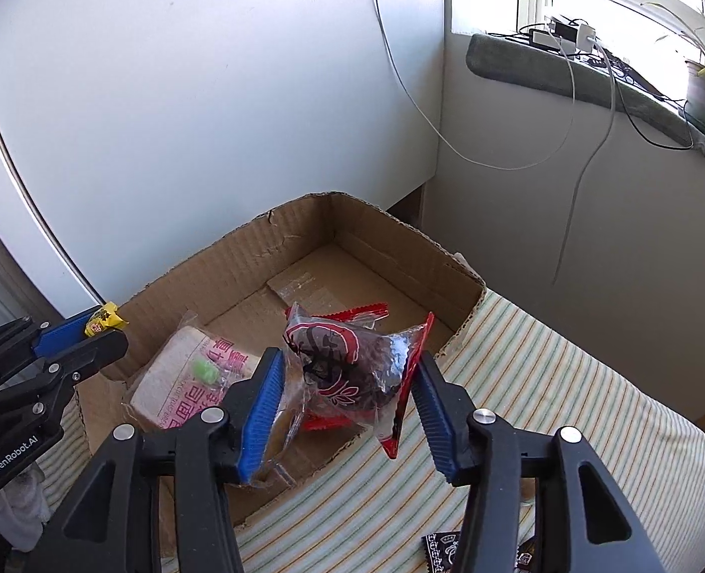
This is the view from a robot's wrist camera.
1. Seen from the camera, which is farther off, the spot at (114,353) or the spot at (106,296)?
spot at (106,296)
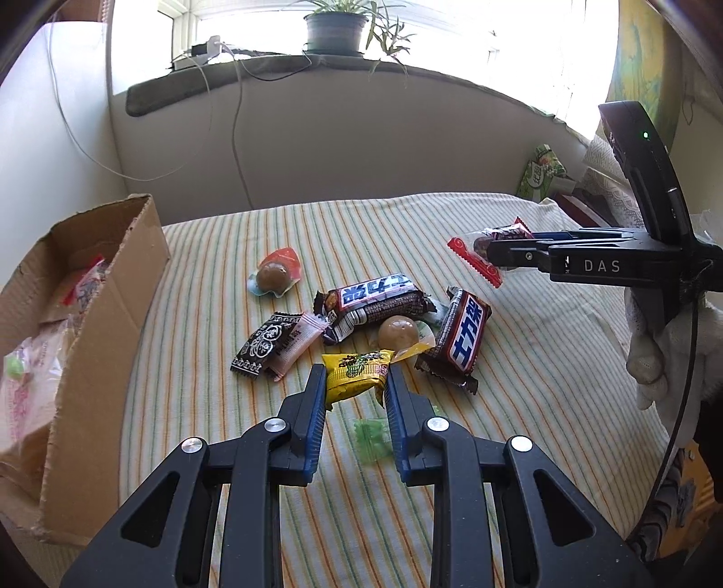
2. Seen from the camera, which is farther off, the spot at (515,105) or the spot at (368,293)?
spot at (515,105)
